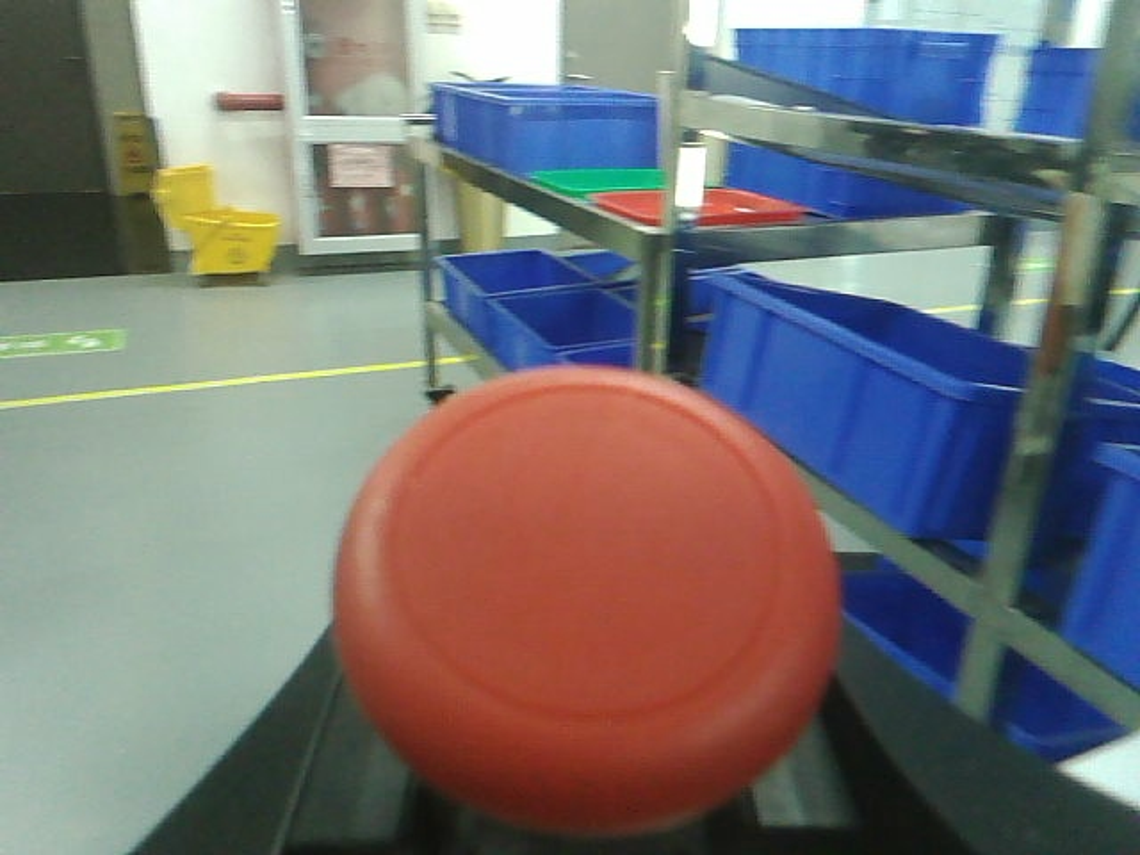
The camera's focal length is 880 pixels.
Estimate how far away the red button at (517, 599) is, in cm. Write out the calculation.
Real size ≈ 4.4 cm
Edge pixels: (333, 599), (839, 599)
Size in the image = 839 - 333 = 506 px
Depth = focal length · real size / size in the image = 880 · 4.4 / 506 = 7.7 cm
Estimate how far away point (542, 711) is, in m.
0.068
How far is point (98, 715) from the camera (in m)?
1.555
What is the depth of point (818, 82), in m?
1.616
